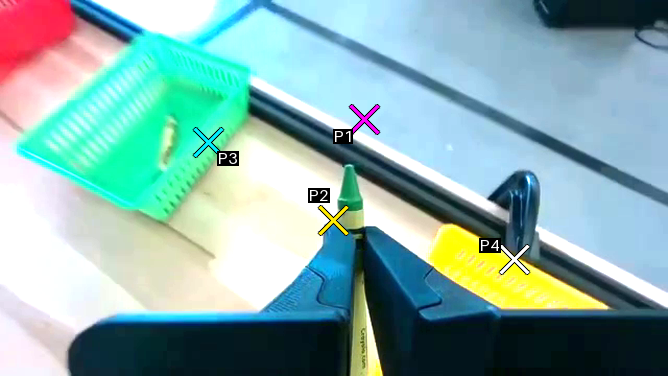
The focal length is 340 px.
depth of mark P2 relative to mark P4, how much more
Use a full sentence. Depth-wise, mark P2 exceeds mark P4 by 2.8 in.
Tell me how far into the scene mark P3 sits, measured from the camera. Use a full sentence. The distance between the lens and mark P3 is 10.7 in.
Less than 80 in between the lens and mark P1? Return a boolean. true
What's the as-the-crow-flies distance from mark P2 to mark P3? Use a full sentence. The segment joining mark P2 and mark P3 has a length of 4.7 in.
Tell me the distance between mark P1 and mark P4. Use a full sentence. The Euclidean distance from mark P1 to mark P4 measures 49.5 in.
